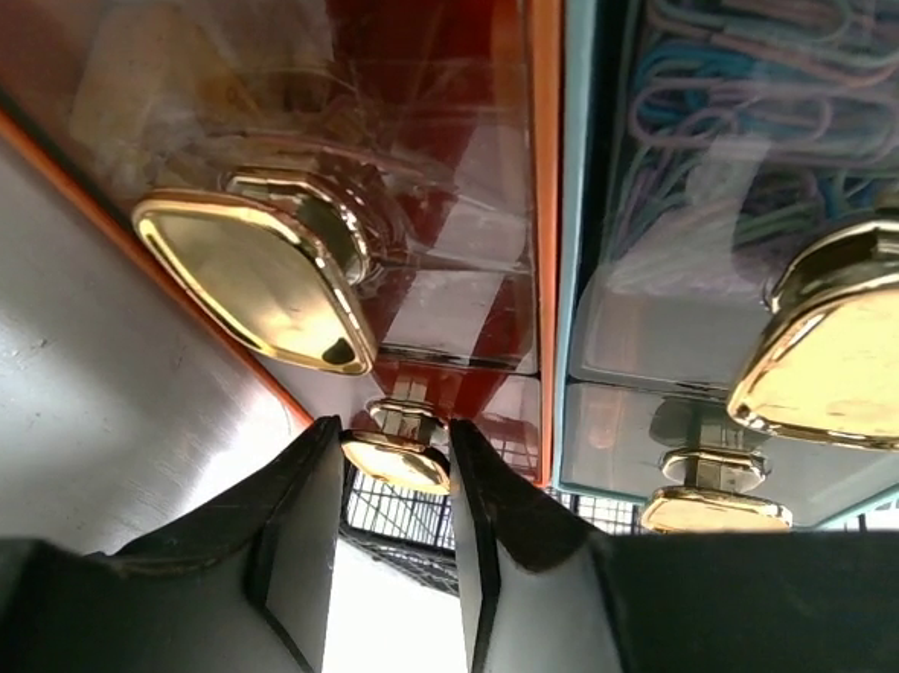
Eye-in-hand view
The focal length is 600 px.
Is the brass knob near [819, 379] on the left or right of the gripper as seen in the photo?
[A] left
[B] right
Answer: [B] right
